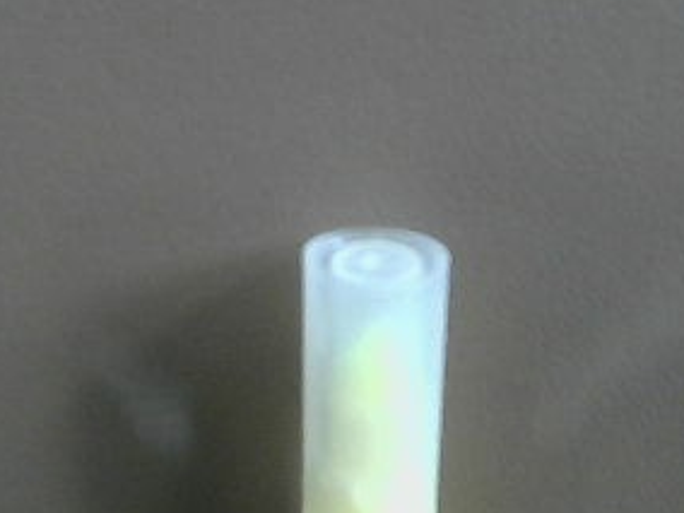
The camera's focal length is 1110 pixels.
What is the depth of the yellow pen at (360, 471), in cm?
13.0
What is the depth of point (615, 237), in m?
0.13
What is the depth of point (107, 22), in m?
0.12
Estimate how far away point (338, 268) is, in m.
0.12
